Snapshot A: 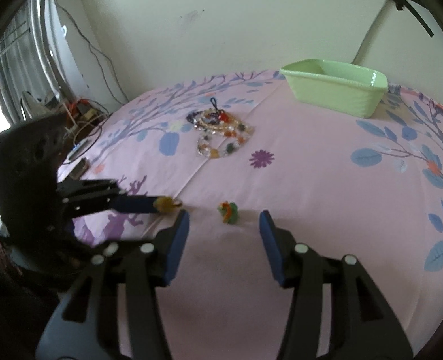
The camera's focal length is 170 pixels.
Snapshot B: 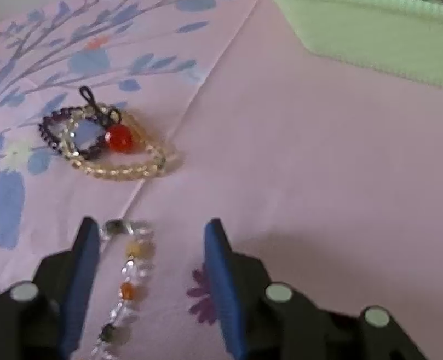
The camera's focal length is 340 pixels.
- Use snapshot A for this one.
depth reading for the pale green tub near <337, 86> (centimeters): 16.4
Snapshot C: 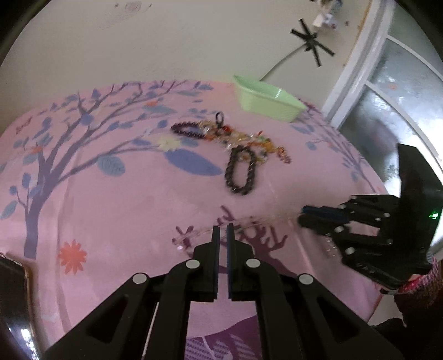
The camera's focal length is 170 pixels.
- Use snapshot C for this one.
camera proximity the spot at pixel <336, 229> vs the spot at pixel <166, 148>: spot at pixel <336, 229>
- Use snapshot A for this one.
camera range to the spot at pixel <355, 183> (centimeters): 12.0
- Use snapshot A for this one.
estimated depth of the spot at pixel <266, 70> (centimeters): 36.6
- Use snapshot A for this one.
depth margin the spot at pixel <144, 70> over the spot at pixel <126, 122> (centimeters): 13.2
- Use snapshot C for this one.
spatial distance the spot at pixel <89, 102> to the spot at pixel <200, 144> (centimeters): 28.9
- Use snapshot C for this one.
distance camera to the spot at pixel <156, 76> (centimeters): 33.4
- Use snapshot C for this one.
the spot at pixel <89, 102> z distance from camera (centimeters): 24.9
